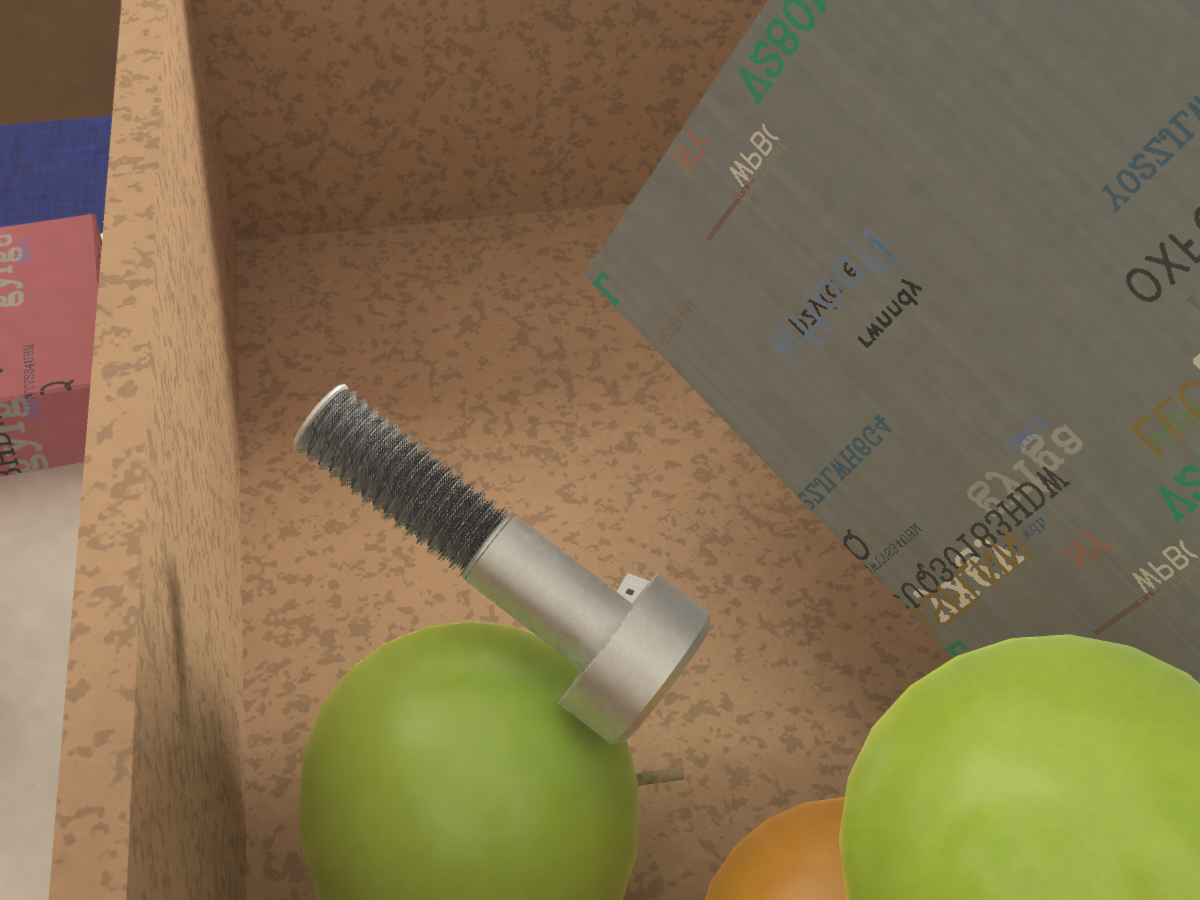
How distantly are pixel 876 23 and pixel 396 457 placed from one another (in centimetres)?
11.6

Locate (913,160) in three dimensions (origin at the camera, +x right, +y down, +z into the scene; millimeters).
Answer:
(57, -53, 294)

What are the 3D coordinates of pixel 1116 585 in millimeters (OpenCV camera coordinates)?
(99, 26, 310)

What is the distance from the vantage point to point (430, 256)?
1.684ft

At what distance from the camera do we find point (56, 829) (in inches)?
8.96

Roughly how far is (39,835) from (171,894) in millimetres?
125

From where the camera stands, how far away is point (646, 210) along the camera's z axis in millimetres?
339

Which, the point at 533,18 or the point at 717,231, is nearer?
the point at 717,231

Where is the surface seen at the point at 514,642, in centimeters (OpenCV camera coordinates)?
(-1.7, 3.7, 31.5)

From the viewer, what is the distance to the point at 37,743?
0.383 m

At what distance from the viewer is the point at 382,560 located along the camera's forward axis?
42.1cm

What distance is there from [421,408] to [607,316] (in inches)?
2.65

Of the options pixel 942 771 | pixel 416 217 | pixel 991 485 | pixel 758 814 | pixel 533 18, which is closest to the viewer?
pixel 942 771

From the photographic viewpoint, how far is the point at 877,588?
0.415m

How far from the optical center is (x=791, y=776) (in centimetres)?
37.4

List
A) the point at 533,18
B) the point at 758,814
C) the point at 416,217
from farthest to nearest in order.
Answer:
the point at 416,217, the point at 533,18, the point at 758,814

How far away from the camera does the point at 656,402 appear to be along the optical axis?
1.524ft

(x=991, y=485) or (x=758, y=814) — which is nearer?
(x=991, y=485)

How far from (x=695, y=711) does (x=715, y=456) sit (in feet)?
0.286

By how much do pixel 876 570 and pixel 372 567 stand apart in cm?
13.9

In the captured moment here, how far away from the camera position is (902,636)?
40.3 cm

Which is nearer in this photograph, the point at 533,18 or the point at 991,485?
the point at 991,485

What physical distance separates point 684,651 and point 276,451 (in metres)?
0.196
